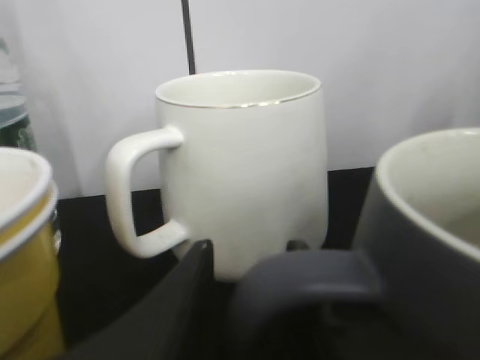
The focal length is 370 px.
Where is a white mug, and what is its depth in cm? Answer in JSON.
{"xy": [244, 165], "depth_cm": 15.6}
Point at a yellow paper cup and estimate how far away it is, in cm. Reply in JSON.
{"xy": [31, 334], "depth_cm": 9.5}
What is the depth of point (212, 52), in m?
0.248
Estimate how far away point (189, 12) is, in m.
0.237
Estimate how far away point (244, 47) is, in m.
0.249
